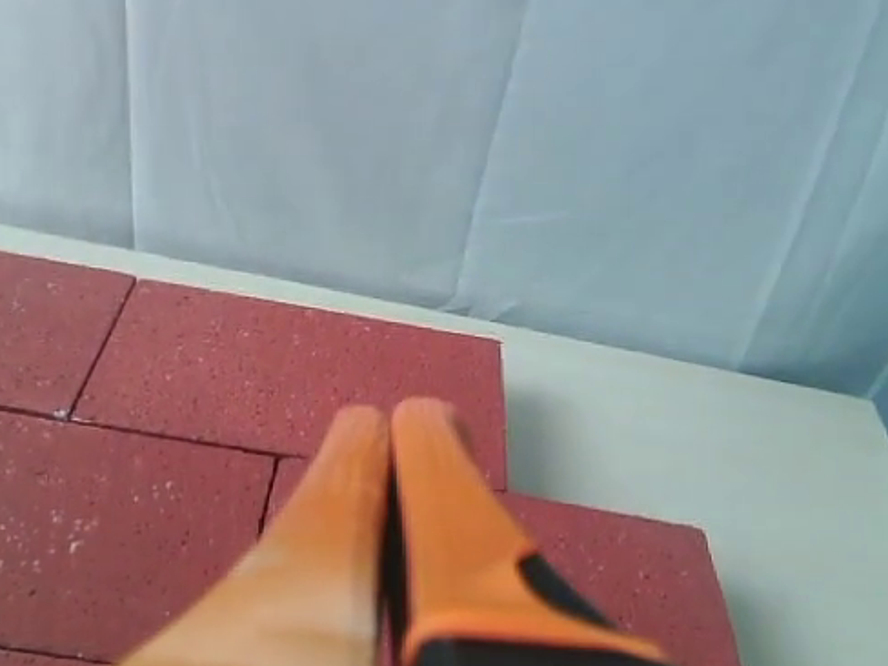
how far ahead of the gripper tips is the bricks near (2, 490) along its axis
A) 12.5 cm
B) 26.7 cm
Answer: B)
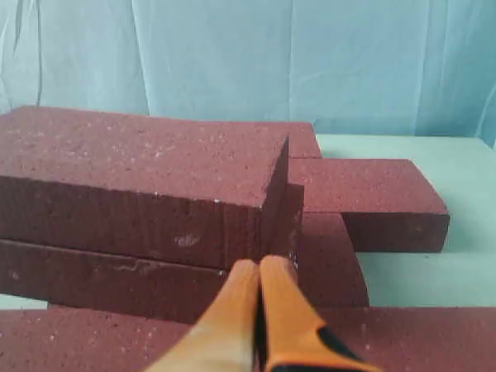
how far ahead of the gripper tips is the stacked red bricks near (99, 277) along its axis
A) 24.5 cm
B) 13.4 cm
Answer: B)
